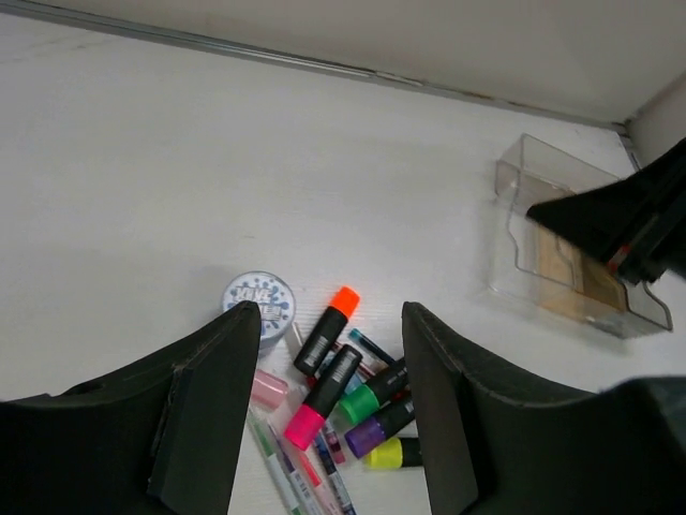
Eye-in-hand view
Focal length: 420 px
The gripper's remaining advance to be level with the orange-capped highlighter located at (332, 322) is 14.0 cm.
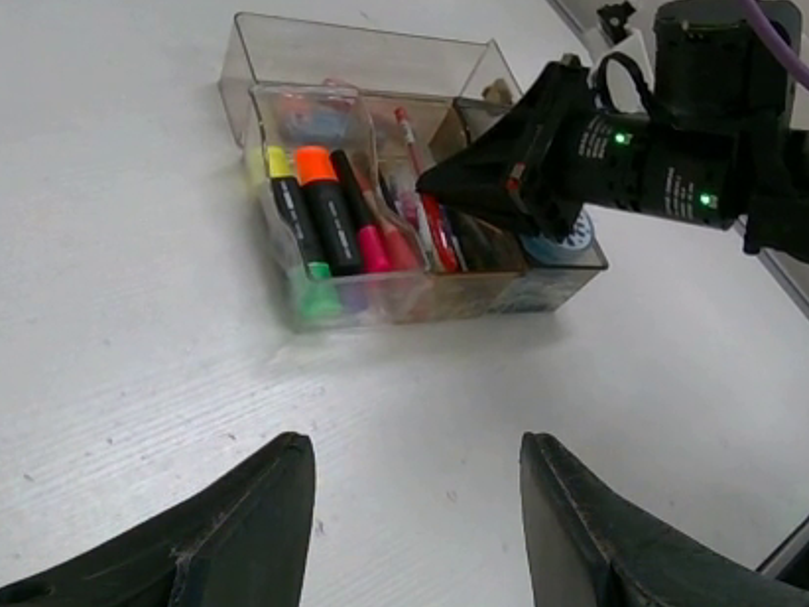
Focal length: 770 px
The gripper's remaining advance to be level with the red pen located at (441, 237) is 33.7 cm.
